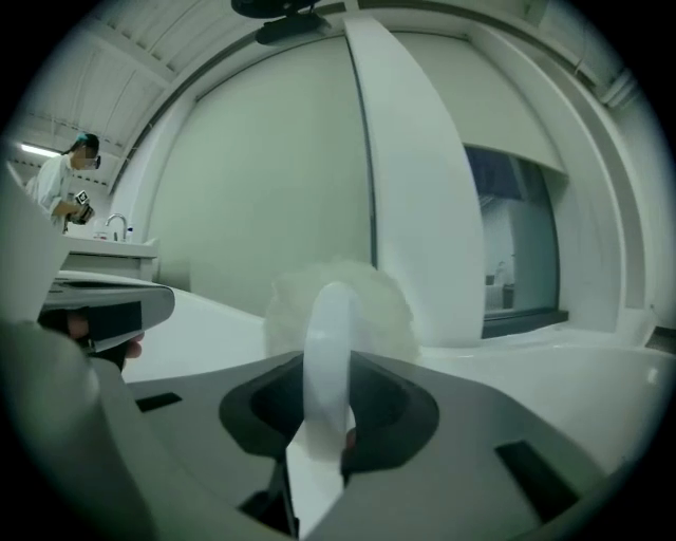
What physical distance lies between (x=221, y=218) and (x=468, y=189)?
2.668 feet

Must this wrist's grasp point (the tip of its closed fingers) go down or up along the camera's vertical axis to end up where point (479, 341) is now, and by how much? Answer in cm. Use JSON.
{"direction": "down", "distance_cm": 8.8}

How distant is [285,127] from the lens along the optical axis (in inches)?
21.35

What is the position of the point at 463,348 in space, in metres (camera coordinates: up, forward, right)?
(-0.149, 0.249, 0.246)

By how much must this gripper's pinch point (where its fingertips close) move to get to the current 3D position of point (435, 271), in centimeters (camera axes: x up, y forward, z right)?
(5.6, 16.6, 19.1)

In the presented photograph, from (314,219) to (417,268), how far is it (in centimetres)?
35.3

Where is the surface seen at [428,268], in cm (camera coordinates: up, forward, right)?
(0.7, 27.6, 16.9)

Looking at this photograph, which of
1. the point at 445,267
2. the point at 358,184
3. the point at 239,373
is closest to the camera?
the point at 239,373

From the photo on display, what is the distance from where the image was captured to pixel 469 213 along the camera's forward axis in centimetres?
26.3

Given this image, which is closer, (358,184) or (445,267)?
(445,267)

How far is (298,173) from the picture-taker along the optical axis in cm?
51.4

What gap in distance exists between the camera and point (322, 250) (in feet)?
1.597

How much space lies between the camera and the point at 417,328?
27.3cm

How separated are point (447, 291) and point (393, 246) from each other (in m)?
0.134

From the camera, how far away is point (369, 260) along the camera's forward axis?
463 mm

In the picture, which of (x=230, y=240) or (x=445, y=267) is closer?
(x=445, y=267)

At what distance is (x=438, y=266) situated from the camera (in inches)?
10.71

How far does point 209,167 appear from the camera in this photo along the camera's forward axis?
1.951ft

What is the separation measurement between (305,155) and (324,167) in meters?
0.103

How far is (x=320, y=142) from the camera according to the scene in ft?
1.671

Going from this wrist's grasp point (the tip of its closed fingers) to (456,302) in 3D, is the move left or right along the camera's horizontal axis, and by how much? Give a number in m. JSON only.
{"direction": "right", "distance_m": 0.233}

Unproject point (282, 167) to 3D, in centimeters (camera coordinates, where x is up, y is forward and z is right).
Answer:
(40.1, 52.6, -21.2)

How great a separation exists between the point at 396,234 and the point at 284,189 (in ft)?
1.443

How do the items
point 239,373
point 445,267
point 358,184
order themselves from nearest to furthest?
point 239,373, point 445,267, point 358,184

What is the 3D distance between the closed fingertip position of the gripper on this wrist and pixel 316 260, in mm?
397

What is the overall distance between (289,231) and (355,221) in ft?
0.709
